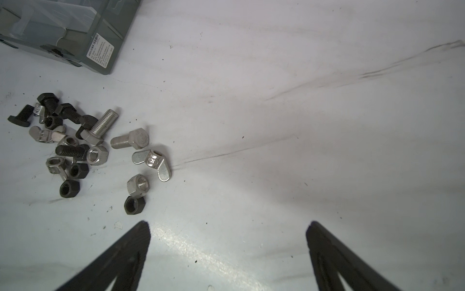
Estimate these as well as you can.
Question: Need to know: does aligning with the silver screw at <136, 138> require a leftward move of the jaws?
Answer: Yes.

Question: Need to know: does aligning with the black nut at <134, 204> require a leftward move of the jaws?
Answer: Yes.

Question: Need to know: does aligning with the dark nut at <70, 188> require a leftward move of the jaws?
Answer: Yes.

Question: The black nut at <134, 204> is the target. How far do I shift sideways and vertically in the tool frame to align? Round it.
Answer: 12 centimetres to the left, 8 centimetres down.

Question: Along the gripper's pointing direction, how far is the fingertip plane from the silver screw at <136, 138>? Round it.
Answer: Approx. 12 centimetres.

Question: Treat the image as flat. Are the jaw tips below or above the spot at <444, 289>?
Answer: Above.

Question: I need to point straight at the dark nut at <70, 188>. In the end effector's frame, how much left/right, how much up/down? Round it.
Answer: 22 centimetres to the left, 7 centimetres down.

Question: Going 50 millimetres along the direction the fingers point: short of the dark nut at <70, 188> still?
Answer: Yes.

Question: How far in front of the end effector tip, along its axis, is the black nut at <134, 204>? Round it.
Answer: Approx. 9 centimetres.

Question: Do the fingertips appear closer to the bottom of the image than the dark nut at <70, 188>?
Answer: Yes.

